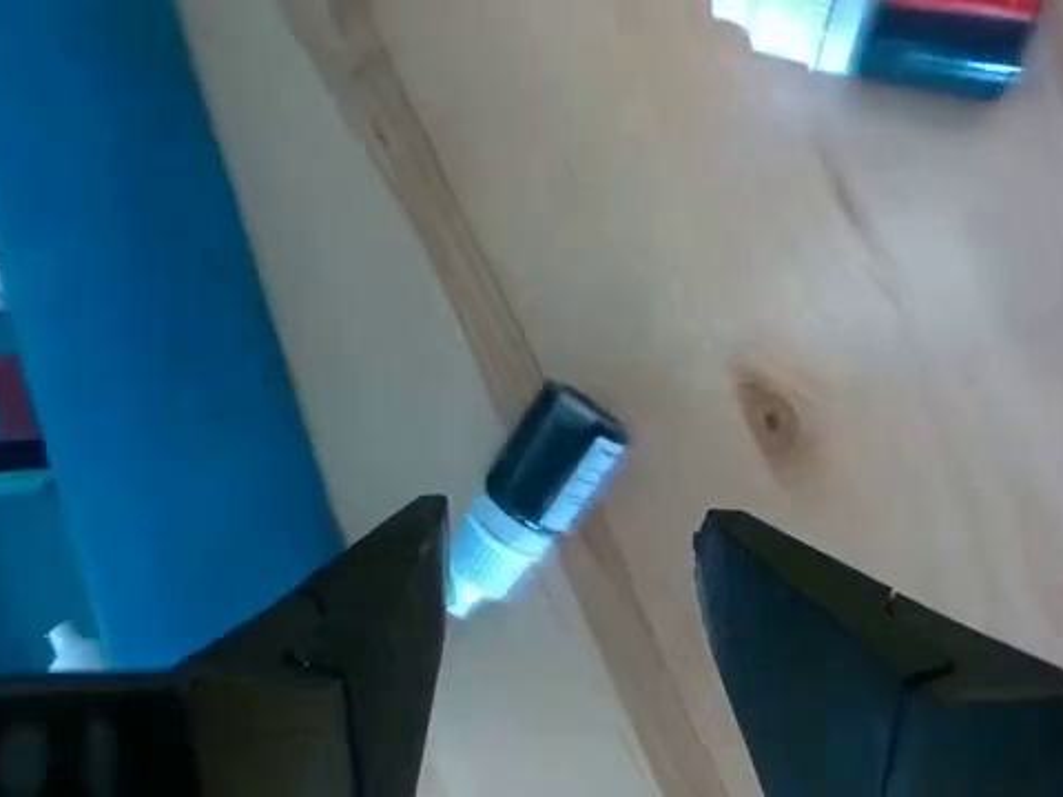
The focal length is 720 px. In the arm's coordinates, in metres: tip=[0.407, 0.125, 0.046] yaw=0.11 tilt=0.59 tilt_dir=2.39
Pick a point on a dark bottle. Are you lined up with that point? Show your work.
Dark bottle: at (541, 472)
Going straight down, the gripper lands at: (631, 517)
Error right in the picture ≈ -0.012 m
Error up in the picture ≈ 0.008 m
Picture right, in the arm's axes = (cos(yaw), sin(yaw)) = (cos(0.11), sin(0.11)) = (0.994, 0.110)
Picture up, in the arm's axes = (-sin(yaw), cos(yaw)) = (-0.110, 0.994)
Move = error right × picture right + error up × picture up = -0.012 × (0.994, 0.110) + 0.008 × (-0.110, 0.994) = (-0.013, 0.007) m
New position = tip + move = (0.407, 0.125) + (-0.013, 0.007) = (0.394, 0.132) m
Length of the move = √((-0.013)² + 0.007²) = 0.015 m
Lined up (within 0.02 m)? 0.015 < 0.02, so yes
